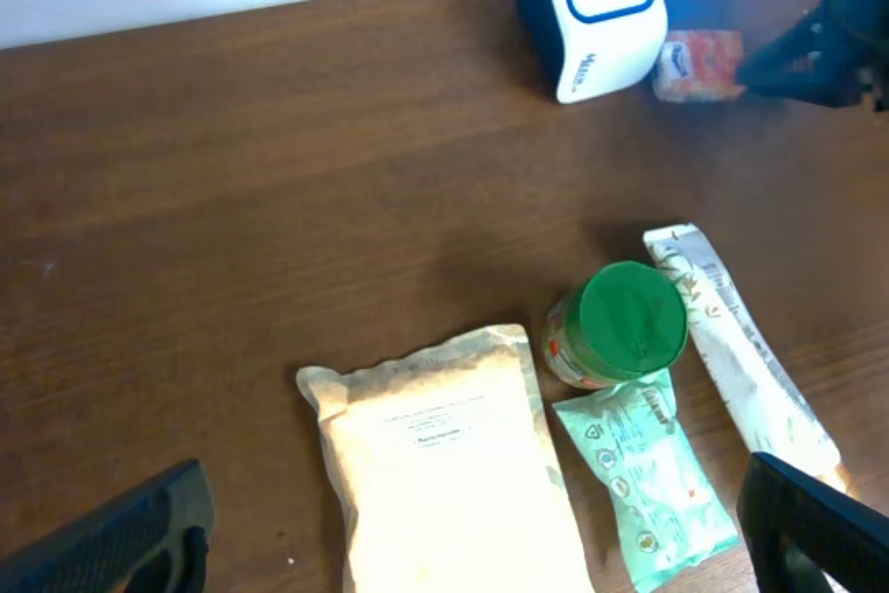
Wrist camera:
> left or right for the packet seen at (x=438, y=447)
Left
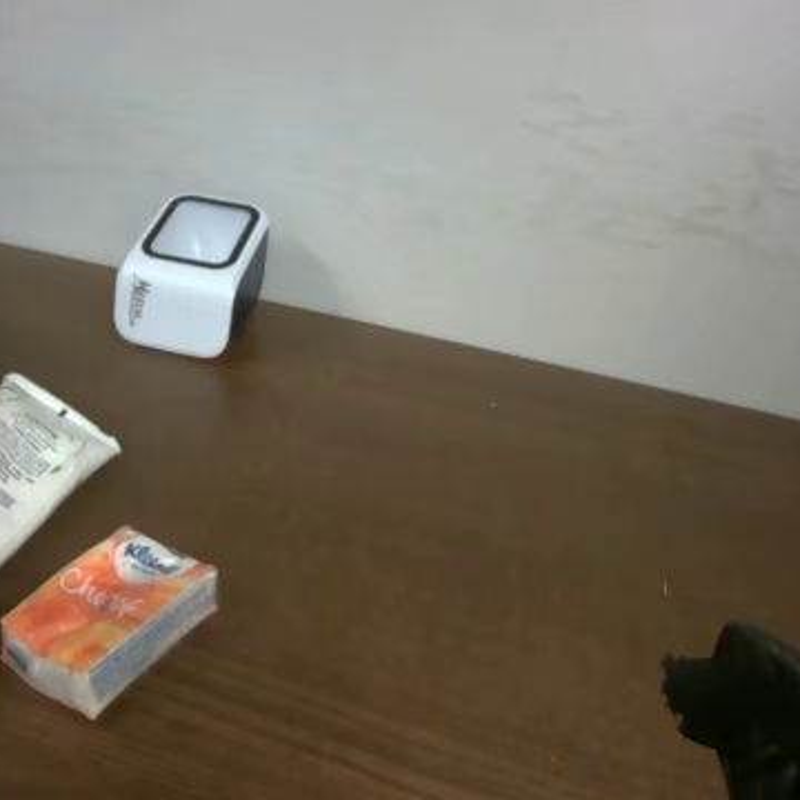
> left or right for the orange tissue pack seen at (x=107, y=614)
Left
